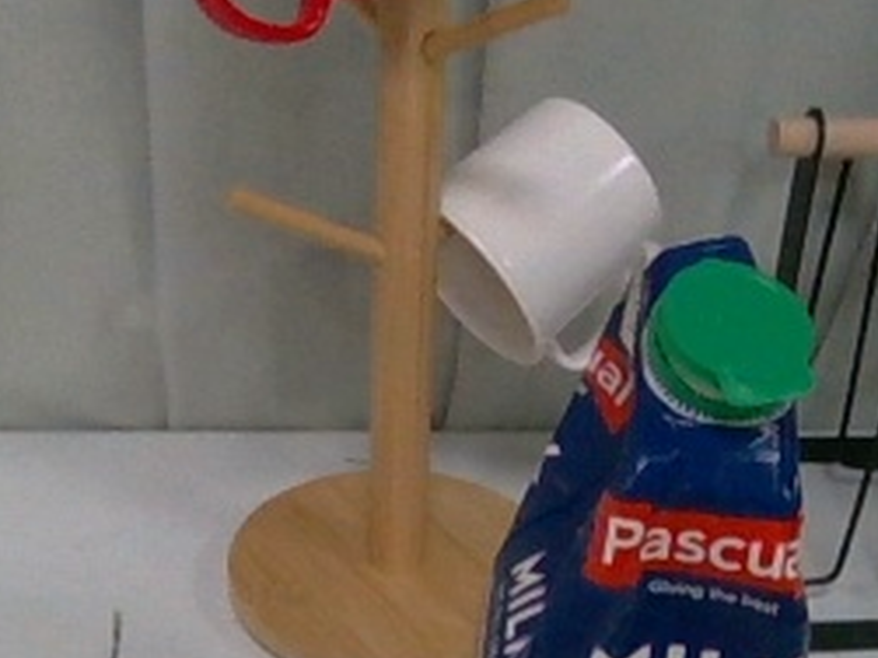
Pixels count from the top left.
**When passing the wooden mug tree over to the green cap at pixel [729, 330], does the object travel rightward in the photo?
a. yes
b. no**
a.

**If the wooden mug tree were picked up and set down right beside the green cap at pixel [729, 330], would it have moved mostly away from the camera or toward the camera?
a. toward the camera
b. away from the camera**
a.

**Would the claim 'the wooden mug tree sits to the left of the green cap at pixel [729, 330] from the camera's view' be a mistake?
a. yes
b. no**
b.

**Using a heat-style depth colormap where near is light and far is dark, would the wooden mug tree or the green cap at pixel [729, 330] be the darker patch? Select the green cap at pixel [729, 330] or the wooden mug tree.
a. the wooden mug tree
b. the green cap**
a.

